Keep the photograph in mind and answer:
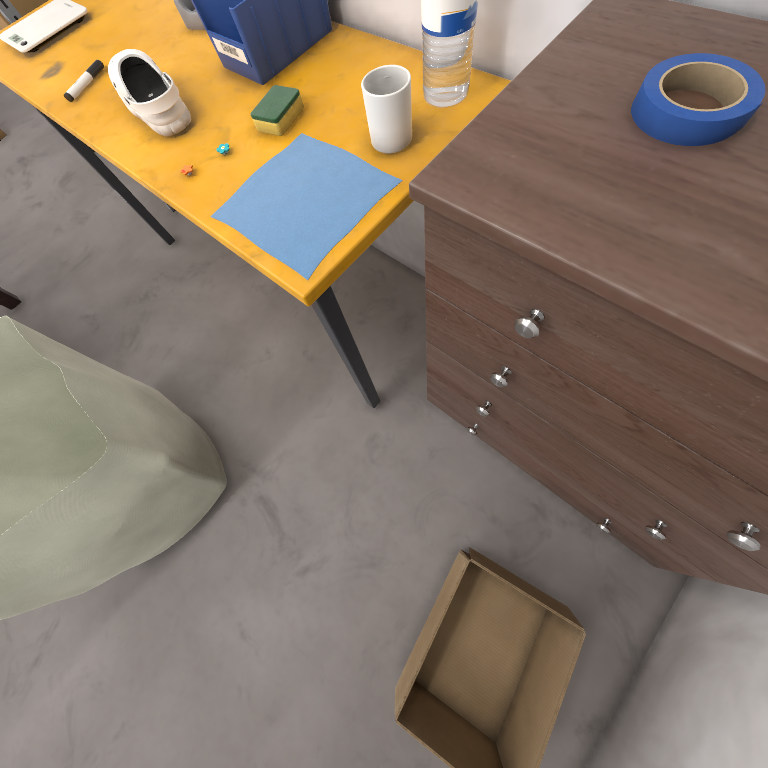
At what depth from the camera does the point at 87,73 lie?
0.828 metres

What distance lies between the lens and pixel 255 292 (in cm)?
151.1

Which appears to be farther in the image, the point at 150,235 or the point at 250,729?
the point at 150,235

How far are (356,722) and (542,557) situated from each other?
69.5 centimetres

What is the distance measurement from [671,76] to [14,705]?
210.4cm

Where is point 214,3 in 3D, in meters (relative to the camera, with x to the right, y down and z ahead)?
(-0.355, -0.798, 0.712)

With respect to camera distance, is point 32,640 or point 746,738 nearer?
point 746,738

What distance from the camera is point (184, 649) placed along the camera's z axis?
105.3cm

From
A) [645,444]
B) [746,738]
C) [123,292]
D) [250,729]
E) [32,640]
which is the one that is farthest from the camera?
[123,292]

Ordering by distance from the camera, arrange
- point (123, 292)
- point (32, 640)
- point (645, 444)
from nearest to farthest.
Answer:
point (645, 444), point (32, 640), point (123, 292)

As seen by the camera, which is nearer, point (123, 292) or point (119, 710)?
point (119, 710)

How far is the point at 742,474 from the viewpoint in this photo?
1.368 feet

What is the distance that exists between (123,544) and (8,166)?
2674mm

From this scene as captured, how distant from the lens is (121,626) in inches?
43.24

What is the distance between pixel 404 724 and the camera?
29.19 inches

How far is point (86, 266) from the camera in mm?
1701

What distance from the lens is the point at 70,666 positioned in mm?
1076

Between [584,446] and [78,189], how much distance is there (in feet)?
9.046

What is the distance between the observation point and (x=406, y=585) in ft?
3.412

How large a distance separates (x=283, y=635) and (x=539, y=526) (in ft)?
2.792

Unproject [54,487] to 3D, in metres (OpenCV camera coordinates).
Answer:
(-1.130, 0.355, 1.166)

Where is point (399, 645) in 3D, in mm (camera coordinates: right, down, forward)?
(45, 761, 989)

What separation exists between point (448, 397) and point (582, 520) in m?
0.572
